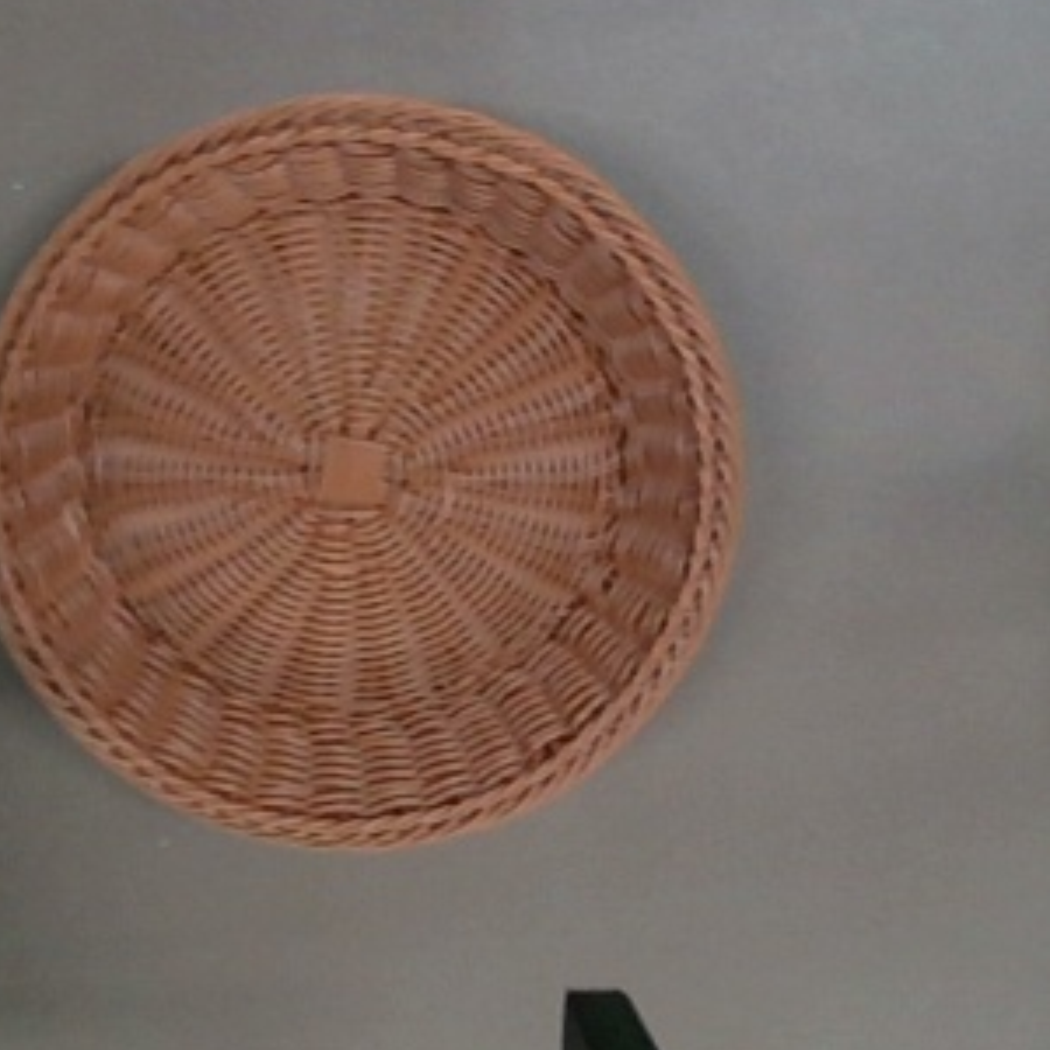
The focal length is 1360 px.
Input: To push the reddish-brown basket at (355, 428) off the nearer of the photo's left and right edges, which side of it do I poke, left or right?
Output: Right.
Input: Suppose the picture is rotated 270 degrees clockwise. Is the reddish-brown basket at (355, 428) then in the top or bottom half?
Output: Bottom.
